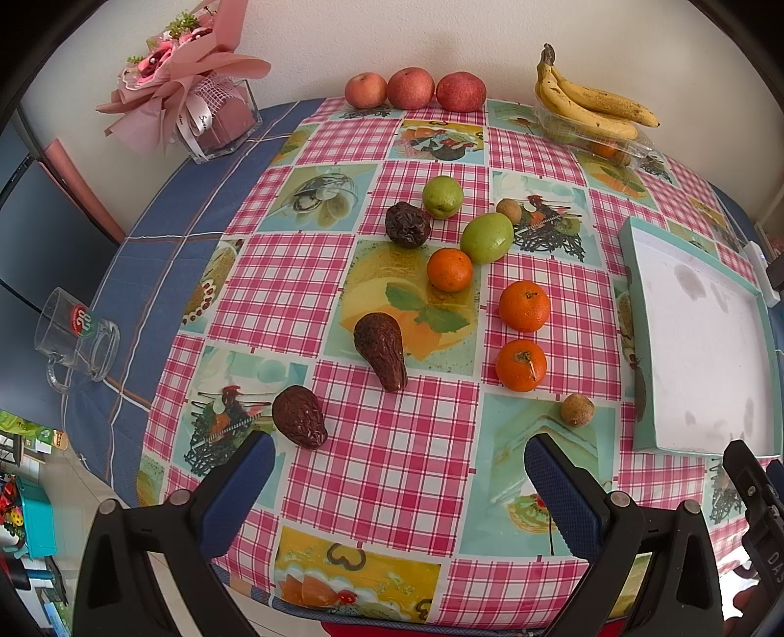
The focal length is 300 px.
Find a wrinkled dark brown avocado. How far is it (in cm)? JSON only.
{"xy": [377, 332], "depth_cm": 19.9}
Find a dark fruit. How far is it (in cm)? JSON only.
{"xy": [406, 224], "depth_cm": 23.0}
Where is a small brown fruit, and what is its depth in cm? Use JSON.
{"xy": [575, 407], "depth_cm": 17.6}
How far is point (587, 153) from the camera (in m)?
0.307
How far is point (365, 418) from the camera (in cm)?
20.6
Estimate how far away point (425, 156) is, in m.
0.307
